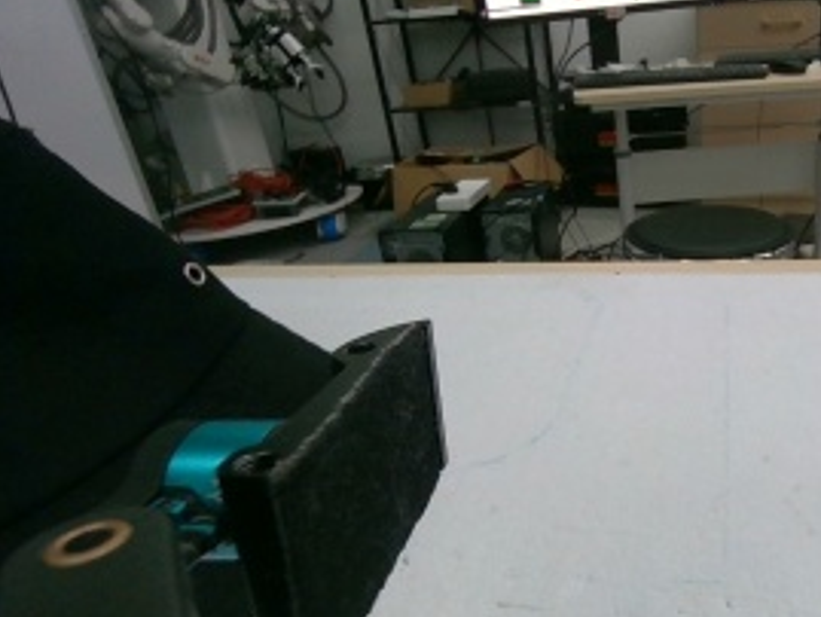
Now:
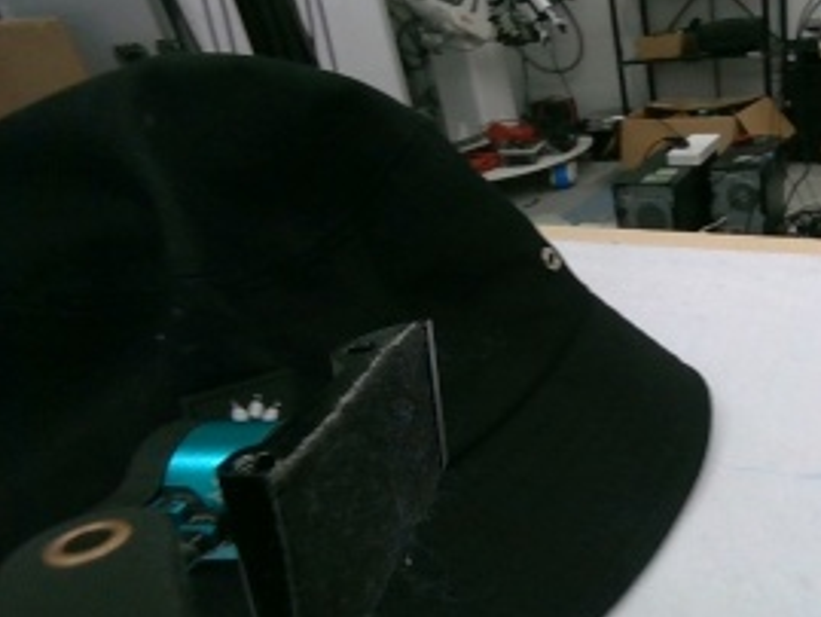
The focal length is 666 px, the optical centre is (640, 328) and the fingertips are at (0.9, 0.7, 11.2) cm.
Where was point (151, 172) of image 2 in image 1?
out of view
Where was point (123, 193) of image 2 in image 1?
out of view
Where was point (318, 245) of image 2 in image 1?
out of view
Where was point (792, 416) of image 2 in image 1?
[475, 414]
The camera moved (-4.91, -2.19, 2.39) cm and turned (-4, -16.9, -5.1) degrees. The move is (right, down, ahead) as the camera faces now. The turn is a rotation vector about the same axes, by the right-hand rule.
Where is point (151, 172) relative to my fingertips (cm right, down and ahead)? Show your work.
Same point in image 1: out of view, so can't triangulate
Depth: about 18.2 cm
Right of the camera = (x - centre x) * depth / focal length = (151 - 640) * 18.2 / 666 = -13.4 cm
Down from the camera = (y - centre y) * depth / focal length = (172 - 328) * 18.2 / 666 = -4.3 cm
Offset = (right, down, depth) - fingertips = (-13.4, -4.3, 18.2) - (0.9, 0.7, 11.2) = (-14.3, -5.0, 7.0) cm
If I closed now, would that point be between the fingertips? no
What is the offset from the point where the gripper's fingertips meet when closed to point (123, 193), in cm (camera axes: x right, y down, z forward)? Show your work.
Same point in image 1: out of view, so can't triangulate
Depth: about 18.4 cm
Right of the camera: about -14.5 cm
Down from the camera: about -3.8 cm
Offset = (right, down, depth) - fingertips = (-14.5, -3.8, 18.4) - (0.9, 0.7, 11.2) = (-15.4, -4.5, 7.2) cm
If I closed now, would that point be between the fingertips? no
